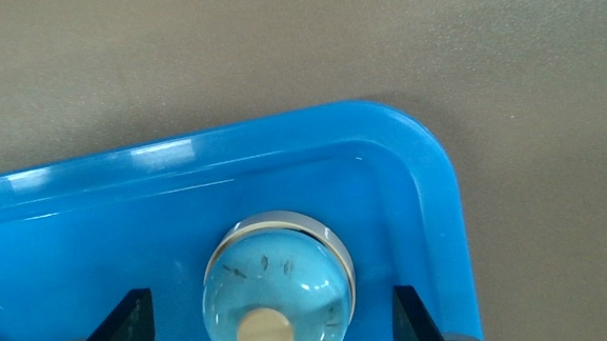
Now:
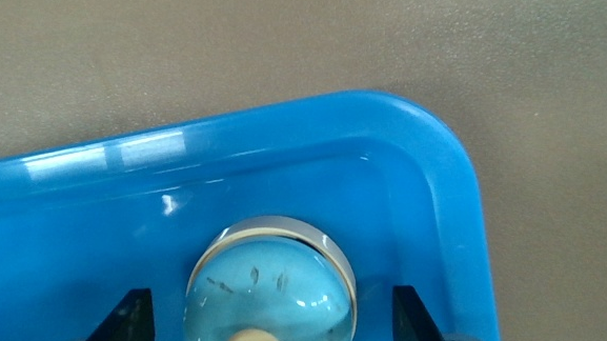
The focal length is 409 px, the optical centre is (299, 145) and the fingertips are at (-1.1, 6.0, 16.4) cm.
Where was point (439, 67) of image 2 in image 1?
[424, 76]
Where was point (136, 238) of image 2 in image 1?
[157, 232]
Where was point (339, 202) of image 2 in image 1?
[338, 198]
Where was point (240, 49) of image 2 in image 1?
[247, 63]
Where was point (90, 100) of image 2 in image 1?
[115, 110]
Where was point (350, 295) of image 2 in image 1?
[349, 279]
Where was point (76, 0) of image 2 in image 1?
[100, 22]
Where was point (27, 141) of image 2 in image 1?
[60, 148]
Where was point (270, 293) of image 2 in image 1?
[278, 277]
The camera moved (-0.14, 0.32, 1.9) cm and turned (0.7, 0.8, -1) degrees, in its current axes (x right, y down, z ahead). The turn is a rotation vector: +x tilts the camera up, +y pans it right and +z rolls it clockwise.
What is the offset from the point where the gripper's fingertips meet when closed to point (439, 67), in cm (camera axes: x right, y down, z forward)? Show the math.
In image 1: (424, 76)
Lens distortion: small
Without the rotation = (424, 76) rotated by (-0.7, -0.8, 1) degrees = (419, 84)
Disparity in x = 419 - 439 = -20 px
Pixels from centre = 419 - 299 = 120 px
Depth = (focal length * move right - pixels from centre * move ahead) / disparity = (409 * (-0.14) - 120 * 1.9) / (-20) = (-57.26 - 228) / (-20) = -285.26 / (-20) = 14.3 cm
Right of the camera = (x - centre x) * depth / focal length = (439 - 299) * 14.3 / 409 = 4.9 cm
Down from the camera = (y - centre y) * depth / focal length = (67 - 145) * 14.3 / 409 = -2.7 cm
Offset = (right, down, depth) - fingertips = (4.9, -2.7, 14.3) - (-1.1, 6.0, 16.4) = (6.0, -8.7, -2.1) cm
Between the fingers? no
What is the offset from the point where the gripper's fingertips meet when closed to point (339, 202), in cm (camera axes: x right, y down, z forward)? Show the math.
In image 1: (338, 198)
Lens distortion: small
Without the rotation = (338, 198) rotated by (-0.7, -0.8, 1) degrees = (331, 204)
Disparity in x = 331 - 339 = -8 px, too small to triangulate
Depth ~ 15.3 cm
Right of the camera = (x - centre x) * depth / focal length = (339 - 299) * 15.3 / 409 = 1.5 cm
Down from the camera = (y - centre y) * depth / focal length = (202 - 145) * 15.3 / 409 = 2.1 cm
Offset = (right, down, depth) - fingertips = (1.5, 2.1, 15.3) - (-1.1, 6.0, 16.4) = (2.6, -3.9, -1.1) cm
Between the fingers? no
